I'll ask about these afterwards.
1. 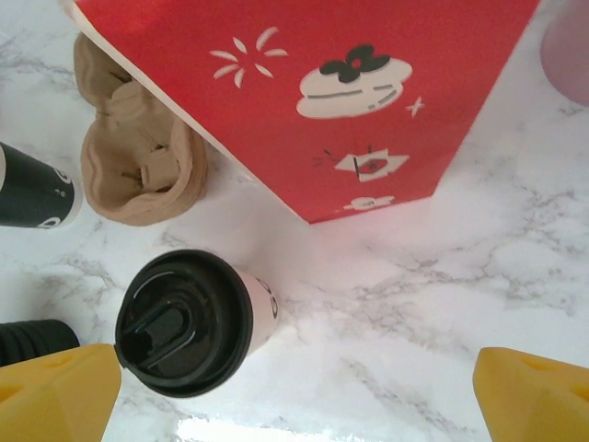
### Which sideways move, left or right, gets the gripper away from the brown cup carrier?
Right.

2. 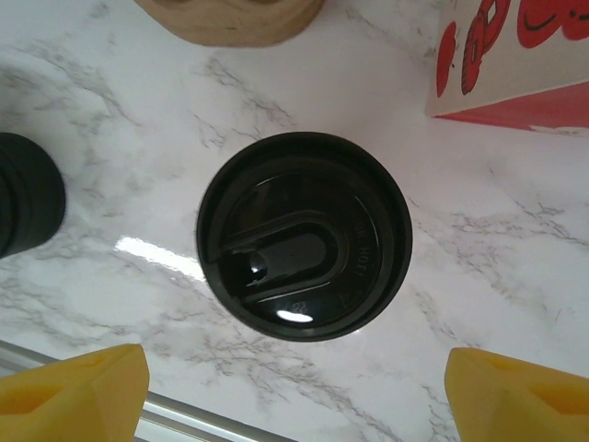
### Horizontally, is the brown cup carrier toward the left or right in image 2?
Left.

